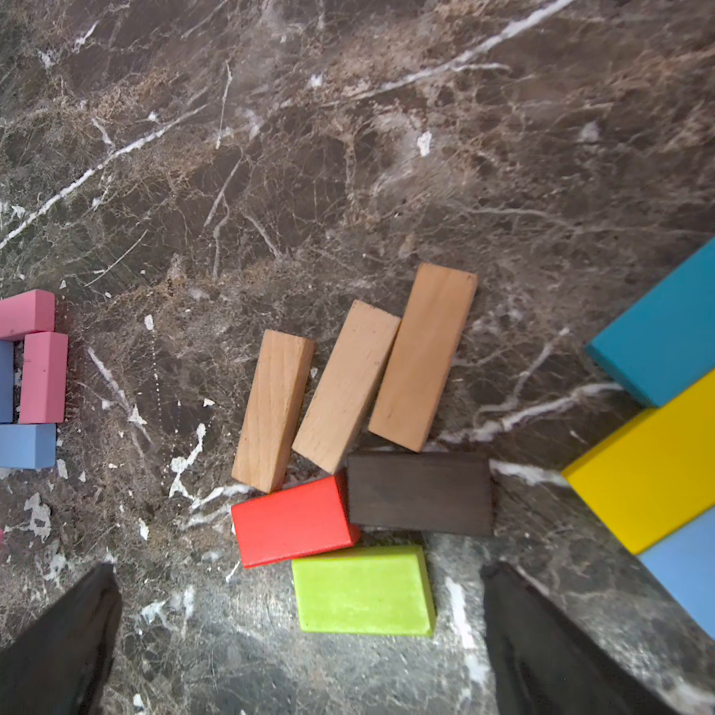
**Question:** Work out how long the lime-green block at (360, 589) is. (Unit: inches)
**Answer:** 2.4 in

**Question:** which is nearer, the dark brown block at (423, 493) or the pink block at (22, 314)
**Answer:** The dark brown block

**Question:** From end to end, how long is the dark brown block at (423, 493) (inches)?
**Answer:** 2.3 in

**Question:** From this vantage point, how far off is the red block at (288, 525) (inches)?
**Answer:** 7.7 in

